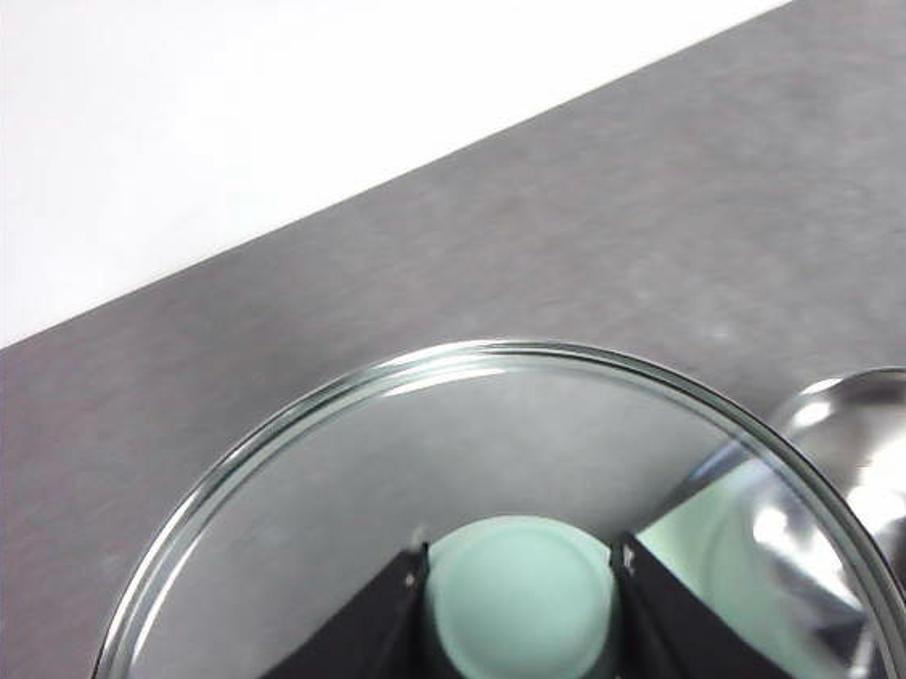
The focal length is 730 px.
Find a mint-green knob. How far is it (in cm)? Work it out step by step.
Pixel: (521, 634)
Edge pixels: (424, 626), (617, 626)
Apparent size = 617 - 424 = 193 px
Real size ≈ 2.7 cm
Depth = focal length · real size / apparent size = 730 · 2.7 / 193 = 10.2 cm
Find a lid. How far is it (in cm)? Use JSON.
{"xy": [429, 442], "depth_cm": 16.7}
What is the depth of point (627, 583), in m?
0.103
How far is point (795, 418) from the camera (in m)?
0.305
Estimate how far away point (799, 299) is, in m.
0.532
